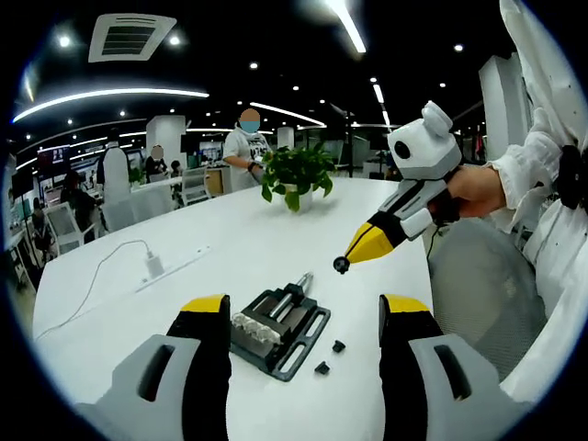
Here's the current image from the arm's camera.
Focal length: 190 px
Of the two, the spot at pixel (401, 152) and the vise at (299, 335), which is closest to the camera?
The spot at pixel (401, 152)
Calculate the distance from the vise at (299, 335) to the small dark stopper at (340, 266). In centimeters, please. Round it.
14 cm
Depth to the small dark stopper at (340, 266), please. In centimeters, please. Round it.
20 cm
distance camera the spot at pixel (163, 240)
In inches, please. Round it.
23 in
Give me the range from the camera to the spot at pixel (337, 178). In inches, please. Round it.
76 in
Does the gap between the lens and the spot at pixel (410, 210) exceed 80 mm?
Yes
